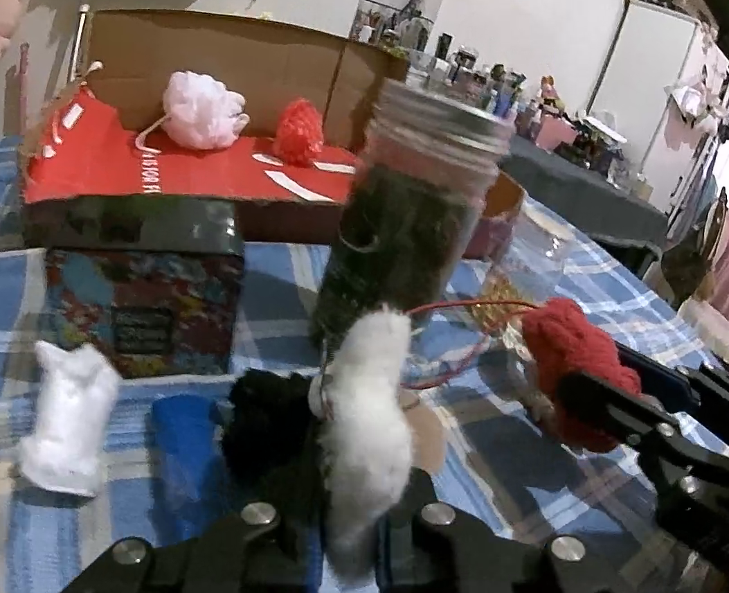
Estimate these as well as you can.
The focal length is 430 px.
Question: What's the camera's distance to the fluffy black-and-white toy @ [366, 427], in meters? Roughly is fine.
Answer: Somewhere near 0.08 m.

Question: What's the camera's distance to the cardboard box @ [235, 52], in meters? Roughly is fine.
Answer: Somewhere near 0.39 m.

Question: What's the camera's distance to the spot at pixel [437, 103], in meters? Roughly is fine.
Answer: Somewhere near 0.14 m.

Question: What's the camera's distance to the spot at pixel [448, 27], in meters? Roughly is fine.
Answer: Somewhere near 1.30 m.

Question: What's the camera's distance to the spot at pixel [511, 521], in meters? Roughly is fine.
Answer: Somewhere near 0.15 m.

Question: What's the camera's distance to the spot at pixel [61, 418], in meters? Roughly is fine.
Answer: Somewhere near 0.10 m.

